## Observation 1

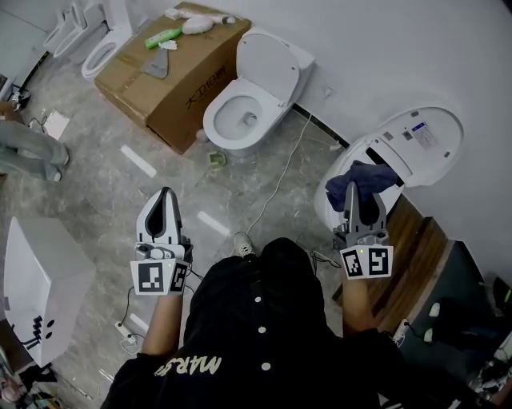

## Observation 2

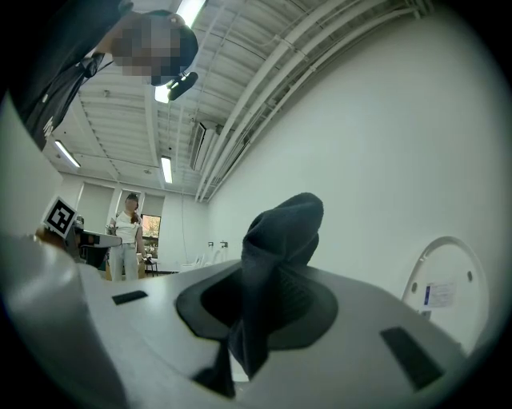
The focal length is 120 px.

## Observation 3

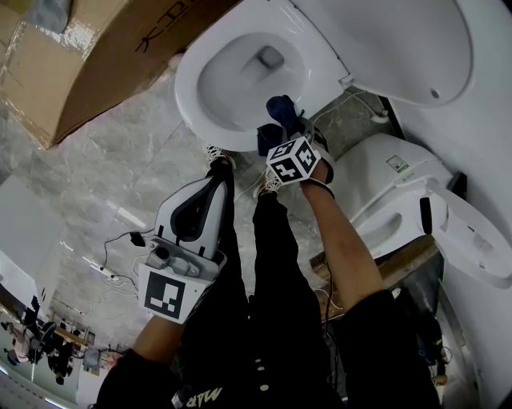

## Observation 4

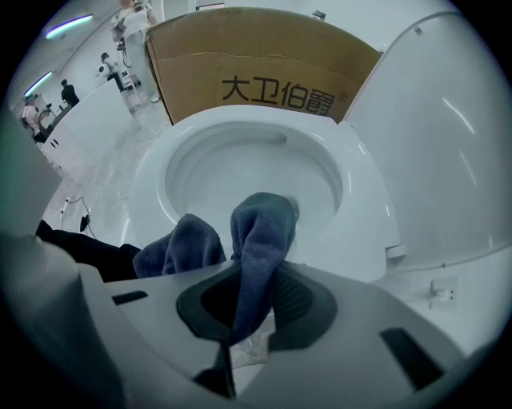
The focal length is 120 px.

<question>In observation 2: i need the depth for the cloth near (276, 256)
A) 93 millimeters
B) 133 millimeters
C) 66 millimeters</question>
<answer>A</answer>
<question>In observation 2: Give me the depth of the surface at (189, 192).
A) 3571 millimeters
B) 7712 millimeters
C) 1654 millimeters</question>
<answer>A</answer>
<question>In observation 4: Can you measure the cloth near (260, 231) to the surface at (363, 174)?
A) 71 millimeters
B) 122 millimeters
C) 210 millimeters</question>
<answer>C</answer>
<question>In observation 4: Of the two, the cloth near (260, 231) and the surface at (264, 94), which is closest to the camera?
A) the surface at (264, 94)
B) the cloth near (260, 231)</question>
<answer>B</answer>
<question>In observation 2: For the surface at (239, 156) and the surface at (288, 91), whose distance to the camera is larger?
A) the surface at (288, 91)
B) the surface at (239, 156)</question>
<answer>B</answer>
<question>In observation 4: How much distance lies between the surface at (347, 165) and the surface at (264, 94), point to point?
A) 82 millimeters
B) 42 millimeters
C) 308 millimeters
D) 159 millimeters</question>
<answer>C</answer>
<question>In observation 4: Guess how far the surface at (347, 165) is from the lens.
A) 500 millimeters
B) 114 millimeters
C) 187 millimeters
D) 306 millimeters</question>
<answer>C</answer>
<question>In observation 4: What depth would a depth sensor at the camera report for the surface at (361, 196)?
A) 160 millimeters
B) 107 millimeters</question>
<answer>A</answer>
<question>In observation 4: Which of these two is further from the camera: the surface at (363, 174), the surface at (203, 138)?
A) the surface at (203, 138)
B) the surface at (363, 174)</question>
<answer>A</answer>
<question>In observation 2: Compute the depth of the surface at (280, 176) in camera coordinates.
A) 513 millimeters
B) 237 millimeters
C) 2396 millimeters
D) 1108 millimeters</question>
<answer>D</answer>
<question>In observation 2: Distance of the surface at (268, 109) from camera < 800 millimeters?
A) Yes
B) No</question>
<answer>B</answer>
